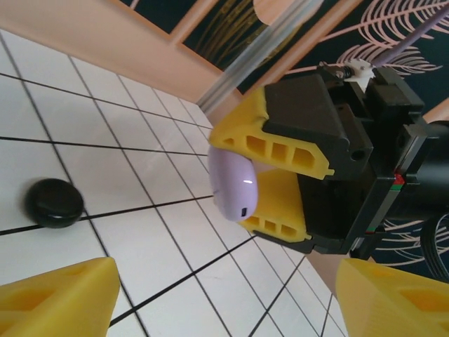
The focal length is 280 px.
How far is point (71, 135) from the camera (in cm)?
33.9
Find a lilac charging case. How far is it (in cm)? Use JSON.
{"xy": [231, 170], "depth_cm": 14.3}
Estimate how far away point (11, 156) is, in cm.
26.0
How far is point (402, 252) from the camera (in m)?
0.64
